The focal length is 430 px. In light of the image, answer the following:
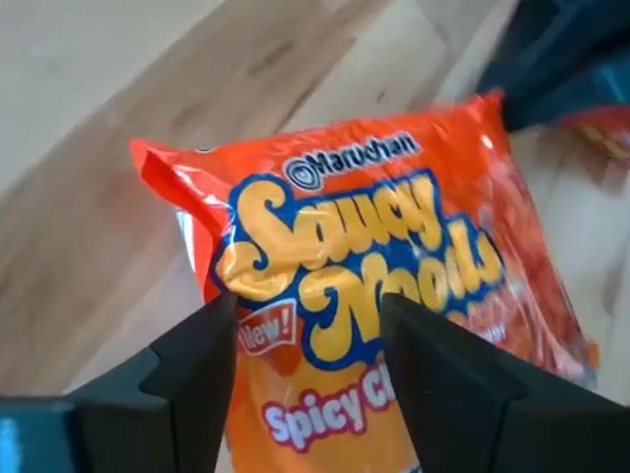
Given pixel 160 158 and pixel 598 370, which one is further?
pixel 598 370

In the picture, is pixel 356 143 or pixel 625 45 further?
pixel 625 45

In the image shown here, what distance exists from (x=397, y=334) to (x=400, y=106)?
0.403 ft

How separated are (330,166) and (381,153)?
2.0 cm

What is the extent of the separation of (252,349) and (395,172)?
0.226 feet

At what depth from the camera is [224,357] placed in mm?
84

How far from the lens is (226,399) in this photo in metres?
0.089

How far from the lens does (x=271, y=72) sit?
153mm

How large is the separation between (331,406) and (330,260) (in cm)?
3.8

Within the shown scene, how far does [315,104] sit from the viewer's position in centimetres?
16.3

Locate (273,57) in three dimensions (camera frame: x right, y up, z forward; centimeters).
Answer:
(-1.5, 6.4, 15.4)

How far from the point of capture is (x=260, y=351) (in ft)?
0.354

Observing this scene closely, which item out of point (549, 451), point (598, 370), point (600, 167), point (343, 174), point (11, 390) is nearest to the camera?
point (549, 451)

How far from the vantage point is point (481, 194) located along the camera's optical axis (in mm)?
150

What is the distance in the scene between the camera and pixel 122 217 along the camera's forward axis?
0.116 metres

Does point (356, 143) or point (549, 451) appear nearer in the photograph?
point (549, 451)

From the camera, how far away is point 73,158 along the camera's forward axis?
0.111 m

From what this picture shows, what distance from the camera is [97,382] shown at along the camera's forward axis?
0.192ft

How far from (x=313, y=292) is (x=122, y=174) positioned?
0.208 ft

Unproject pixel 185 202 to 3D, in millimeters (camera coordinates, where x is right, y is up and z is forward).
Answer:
(-34, 9, 110)

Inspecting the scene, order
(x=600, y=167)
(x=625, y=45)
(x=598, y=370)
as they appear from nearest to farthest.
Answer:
1. (x=625, y=45)
2. (x=598, y=370)
3. (x=600, y=167)

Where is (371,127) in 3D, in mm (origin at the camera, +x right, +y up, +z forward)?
(18, 35, 139)

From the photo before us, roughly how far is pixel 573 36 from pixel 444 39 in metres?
0.067
